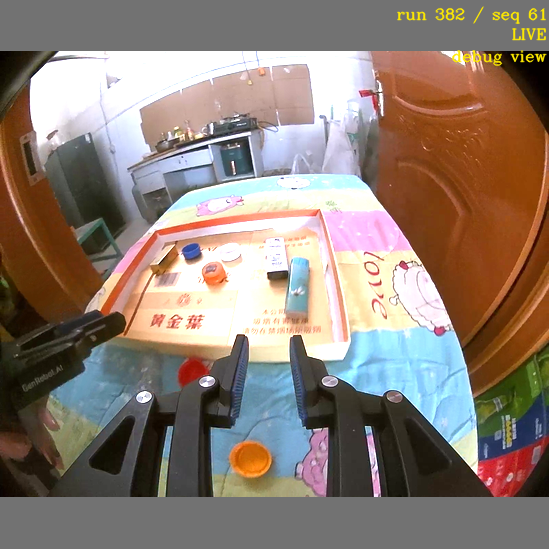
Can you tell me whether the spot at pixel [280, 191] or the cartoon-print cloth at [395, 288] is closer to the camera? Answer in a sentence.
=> The nearer one is the cartoon-print cloth at [395, 288].
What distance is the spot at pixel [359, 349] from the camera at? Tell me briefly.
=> Somewhere near 17.8 cm.
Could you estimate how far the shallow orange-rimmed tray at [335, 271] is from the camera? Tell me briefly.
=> Estimated at 21.6 cm.
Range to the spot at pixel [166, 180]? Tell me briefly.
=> Around 156.3 cm.
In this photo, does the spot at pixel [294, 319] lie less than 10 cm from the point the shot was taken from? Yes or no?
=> No
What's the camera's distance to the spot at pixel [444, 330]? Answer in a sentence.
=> That's 17.0 cm.
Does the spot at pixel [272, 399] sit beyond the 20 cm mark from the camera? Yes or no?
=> No
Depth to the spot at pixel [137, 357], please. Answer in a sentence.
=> It's roughly 20.1 cm from the lens.
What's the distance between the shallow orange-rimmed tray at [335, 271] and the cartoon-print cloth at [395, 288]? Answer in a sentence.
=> It comes to 8.3 cm.
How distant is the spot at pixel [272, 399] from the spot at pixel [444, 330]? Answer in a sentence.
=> It's about 19.4 cm.
